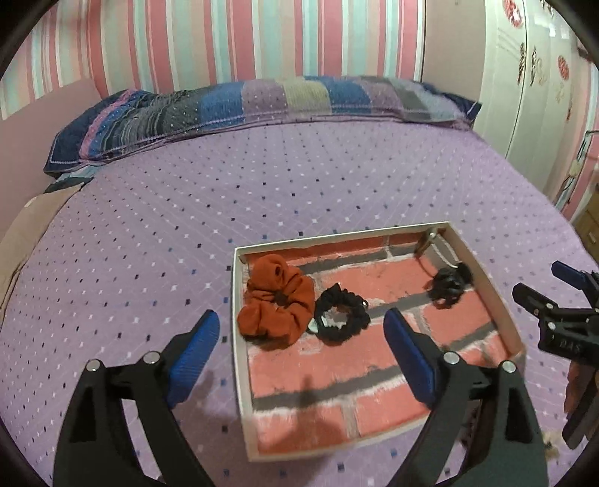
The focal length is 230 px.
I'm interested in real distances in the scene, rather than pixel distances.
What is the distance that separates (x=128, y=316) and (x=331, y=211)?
0.358 meters

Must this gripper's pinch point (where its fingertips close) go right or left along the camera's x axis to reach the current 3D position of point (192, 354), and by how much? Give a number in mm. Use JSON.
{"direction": "left", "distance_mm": 45}

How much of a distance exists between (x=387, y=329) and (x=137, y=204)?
1.814 ft

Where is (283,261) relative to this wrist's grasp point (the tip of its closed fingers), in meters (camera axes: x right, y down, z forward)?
(-0.018, -0.018, 0.116)

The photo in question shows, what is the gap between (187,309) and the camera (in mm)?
260

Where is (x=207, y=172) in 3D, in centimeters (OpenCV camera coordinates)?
(-22.1, -17.6, 50.5)

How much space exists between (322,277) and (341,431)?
18.7 cm

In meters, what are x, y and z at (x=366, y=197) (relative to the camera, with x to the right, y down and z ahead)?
(0.124, -0.089, 0.410)

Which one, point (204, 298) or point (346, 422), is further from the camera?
point (204, 298)

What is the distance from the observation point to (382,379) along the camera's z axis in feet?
0.652

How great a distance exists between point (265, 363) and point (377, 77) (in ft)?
4.625

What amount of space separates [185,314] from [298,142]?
541mm

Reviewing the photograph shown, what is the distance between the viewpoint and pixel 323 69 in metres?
1.127

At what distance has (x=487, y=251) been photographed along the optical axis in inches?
12.30

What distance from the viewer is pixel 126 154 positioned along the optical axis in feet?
2.287

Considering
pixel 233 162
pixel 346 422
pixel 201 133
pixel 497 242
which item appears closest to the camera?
pixel 346 422

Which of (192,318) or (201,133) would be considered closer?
(192,318)

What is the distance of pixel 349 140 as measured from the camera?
0.628m

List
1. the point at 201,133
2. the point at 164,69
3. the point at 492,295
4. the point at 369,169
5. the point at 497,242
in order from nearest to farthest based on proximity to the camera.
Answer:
the point at 492,295
the point at 497,242
the point at 369,169
the point at 201,133
the point at 164,69

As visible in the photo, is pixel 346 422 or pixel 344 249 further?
pixel 344 249

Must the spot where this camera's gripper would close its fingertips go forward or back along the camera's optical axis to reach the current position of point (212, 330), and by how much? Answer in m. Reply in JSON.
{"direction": "back", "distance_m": 0.024}

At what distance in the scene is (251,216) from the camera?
37.9 cm

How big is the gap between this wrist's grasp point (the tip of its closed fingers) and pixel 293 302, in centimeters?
11.0

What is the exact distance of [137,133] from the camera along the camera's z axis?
2.249 ft

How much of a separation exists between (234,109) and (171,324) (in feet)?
2.508

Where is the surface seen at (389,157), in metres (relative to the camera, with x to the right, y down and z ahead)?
(0.236, -0.231, 0.545)

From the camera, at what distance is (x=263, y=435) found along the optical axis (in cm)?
16.2
